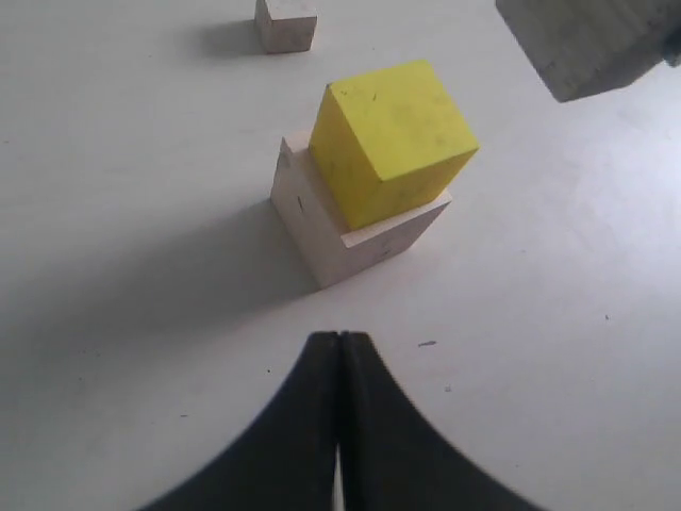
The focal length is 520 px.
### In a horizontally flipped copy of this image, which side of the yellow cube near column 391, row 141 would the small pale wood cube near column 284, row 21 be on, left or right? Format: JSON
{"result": "right"}

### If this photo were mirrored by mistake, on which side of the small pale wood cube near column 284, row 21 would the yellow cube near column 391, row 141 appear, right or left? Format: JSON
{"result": "left"}

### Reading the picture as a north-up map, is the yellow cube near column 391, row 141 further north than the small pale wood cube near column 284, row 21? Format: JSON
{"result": "no"}

